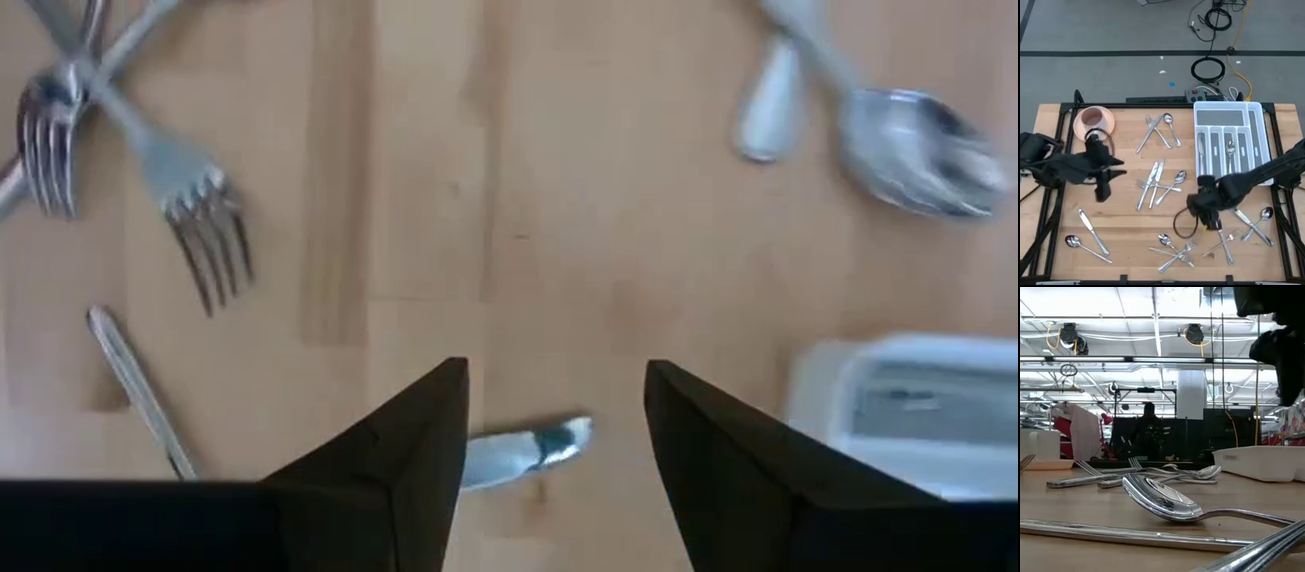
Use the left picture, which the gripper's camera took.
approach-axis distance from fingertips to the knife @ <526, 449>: 0.070 metres
